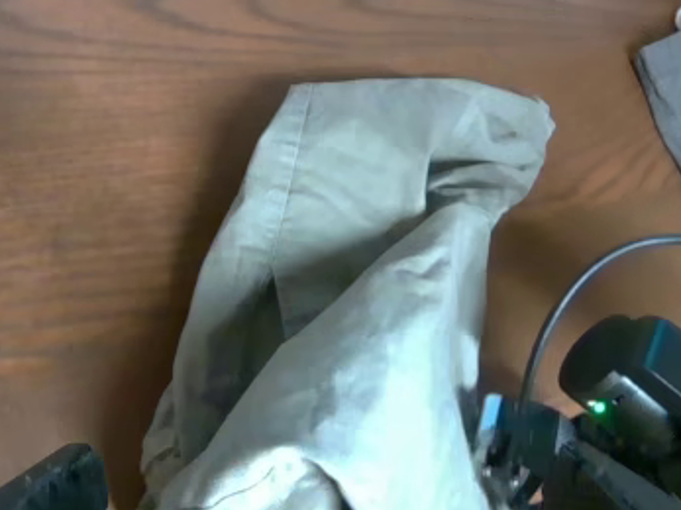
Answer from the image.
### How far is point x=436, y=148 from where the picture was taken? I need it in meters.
Approximately 0.466 m.

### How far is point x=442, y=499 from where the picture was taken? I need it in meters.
Approximately 0.367 m.

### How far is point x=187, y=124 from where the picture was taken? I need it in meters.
Approximately 0.475 m.

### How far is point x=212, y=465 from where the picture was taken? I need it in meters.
Approximately 0.310 m.

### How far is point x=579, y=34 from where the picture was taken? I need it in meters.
Approximately 0.736 m.

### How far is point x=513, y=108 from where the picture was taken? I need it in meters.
Approximately 0.504 m.

